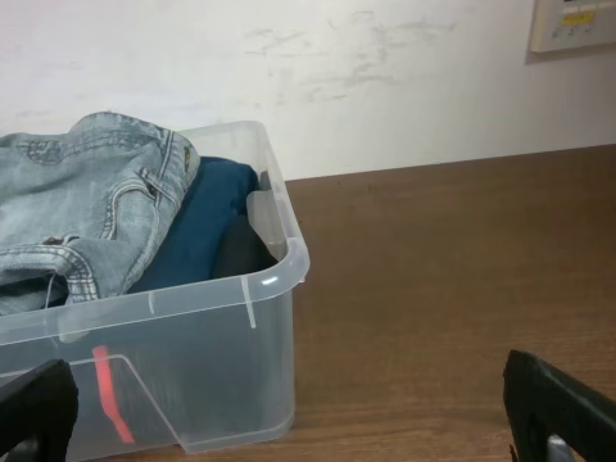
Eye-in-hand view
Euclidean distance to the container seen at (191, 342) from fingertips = 12.0 cm
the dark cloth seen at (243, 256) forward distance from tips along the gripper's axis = 16.9 cm
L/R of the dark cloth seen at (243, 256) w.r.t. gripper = Left
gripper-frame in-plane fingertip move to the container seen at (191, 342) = 4.0 cm to the left, 6.5 cm down
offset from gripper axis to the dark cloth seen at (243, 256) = 2.0 cm to the left, 5.8 cm down
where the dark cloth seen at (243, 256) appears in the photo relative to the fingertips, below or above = Above
